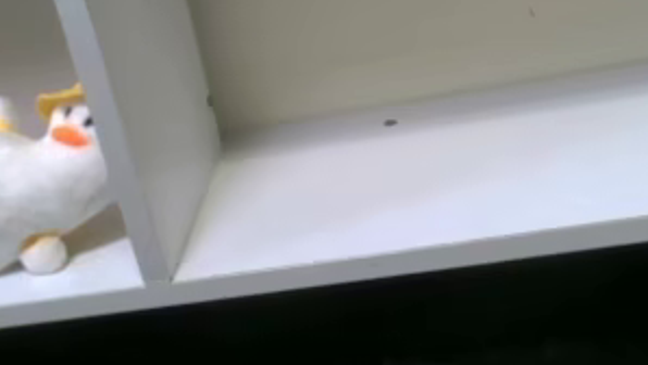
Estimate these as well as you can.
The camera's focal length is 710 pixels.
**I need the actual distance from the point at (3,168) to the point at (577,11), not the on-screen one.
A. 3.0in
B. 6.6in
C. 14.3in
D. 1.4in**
C.

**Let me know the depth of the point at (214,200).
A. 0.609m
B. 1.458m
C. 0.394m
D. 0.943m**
C.

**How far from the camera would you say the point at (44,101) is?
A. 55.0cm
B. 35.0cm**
B.

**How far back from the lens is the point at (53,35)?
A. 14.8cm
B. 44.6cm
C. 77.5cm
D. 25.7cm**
B.

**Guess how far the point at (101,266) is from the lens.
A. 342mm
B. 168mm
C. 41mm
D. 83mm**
A.

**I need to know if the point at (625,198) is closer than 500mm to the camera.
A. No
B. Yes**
B.

